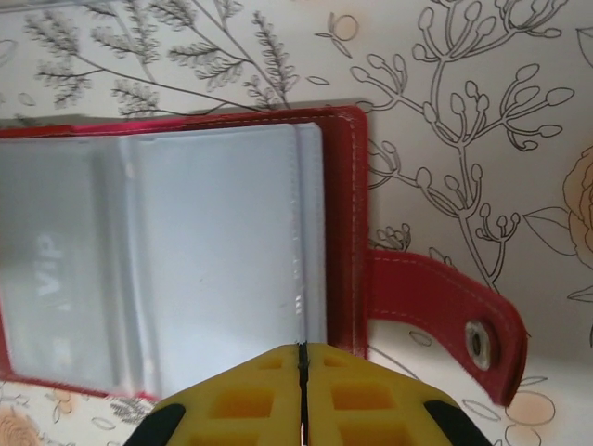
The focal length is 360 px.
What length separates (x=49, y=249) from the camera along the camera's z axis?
0.133 meters

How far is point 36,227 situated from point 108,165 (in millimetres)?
41

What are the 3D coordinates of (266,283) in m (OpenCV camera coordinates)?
(-0.009, 0.018, 0.110)

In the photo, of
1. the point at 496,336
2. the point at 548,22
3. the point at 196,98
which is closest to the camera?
the point at 496,336

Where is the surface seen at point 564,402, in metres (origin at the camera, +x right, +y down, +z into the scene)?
(0.076, 0.051, 0.101)

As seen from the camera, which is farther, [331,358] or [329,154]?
[329,154]

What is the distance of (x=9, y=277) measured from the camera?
0.141 metres

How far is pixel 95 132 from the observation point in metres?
0.128

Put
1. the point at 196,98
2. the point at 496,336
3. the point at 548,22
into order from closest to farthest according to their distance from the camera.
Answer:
the point at 496,336
the point at 548,22
the point at 196,98

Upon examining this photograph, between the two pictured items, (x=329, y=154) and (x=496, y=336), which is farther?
(x=329, y=154)

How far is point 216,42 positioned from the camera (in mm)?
112

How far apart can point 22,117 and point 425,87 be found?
146mm

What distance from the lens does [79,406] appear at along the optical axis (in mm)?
154

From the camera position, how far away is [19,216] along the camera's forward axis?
13.4cm

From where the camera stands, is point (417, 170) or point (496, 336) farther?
point (417, 170)

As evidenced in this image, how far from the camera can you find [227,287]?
4.48 inches

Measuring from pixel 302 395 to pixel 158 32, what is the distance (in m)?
0.116

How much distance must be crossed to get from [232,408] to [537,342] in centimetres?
8.5

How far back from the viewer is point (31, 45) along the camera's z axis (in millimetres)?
132

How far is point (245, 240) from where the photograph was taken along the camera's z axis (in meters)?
0.110

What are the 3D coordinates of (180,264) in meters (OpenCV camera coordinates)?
(-0.038, 0.013, 0.118)

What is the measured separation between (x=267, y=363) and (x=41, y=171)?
0.355ft

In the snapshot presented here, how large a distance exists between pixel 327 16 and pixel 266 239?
0.066 metres
